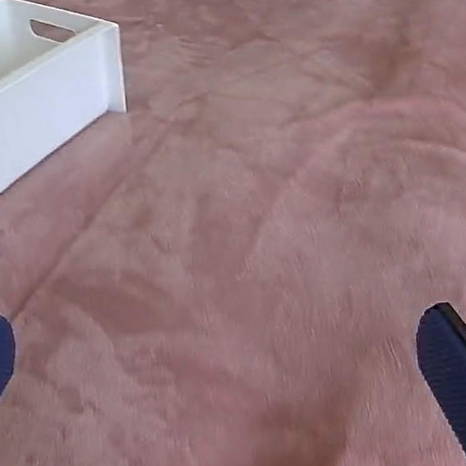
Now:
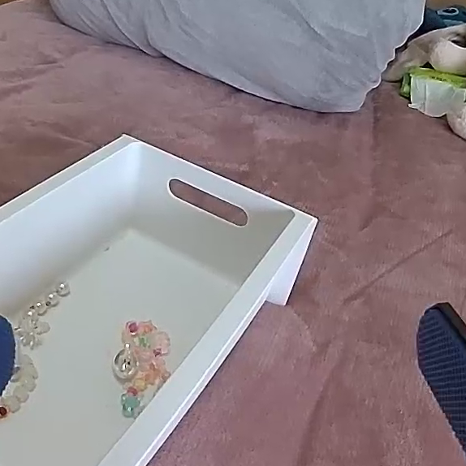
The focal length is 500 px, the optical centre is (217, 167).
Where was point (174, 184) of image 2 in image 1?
[33, 25]
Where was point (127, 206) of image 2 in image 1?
[7, 51]
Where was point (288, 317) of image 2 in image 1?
[120, 120]
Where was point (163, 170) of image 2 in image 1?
[26, 15]
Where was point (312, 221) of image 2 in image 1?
[112, 27]
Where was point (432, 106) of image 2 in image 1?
out of view
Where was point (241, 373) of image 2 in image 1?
[59, 162]
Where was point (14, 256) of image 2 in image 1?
out of view
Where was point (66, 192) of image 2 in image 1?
out of view
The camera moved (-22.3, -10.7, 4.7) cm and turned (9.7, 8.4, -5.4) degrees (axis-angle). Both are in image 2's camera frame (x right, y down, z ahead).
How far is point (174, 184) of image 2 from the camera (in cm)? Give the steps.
In image 1: (33, 25)
Lens distortion: too large to triangulate
Depth by eye ≈ 46.1 cm
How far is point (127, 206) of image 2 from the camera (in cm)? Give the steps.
In image 1: (7, 51)
Lens distortion: too large to triangulate
Depth by eye ≈ 46.3 cm
